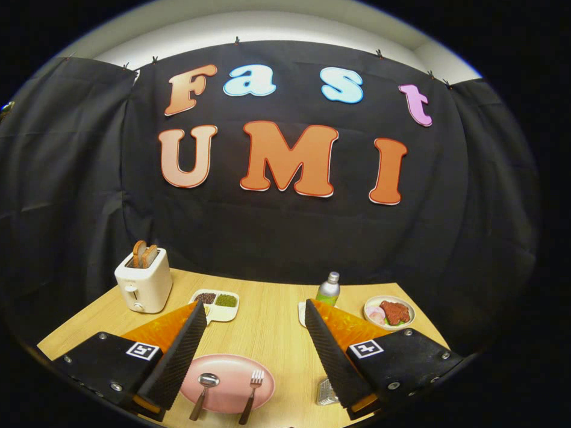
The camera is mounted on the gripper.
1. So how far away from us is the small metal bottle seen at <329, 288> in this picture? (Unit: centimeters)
It's about 49.1 centimetres away.
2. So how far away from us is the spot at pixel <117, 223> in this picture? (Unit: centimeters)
It's about 75.5 centimetres away.
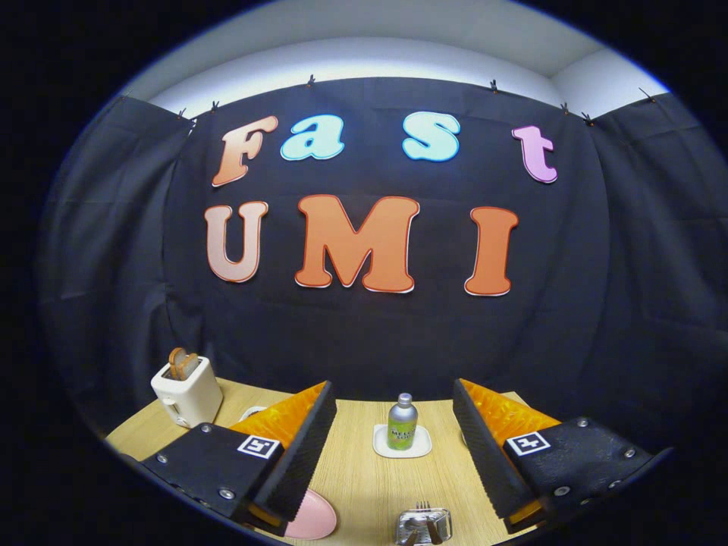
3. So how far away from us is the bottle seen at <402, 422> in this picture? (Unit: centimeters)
It's about 41.6 centimetres away.
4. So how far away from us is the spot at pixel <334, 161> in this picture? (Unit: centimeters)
It's about 75.0 centimetres away.
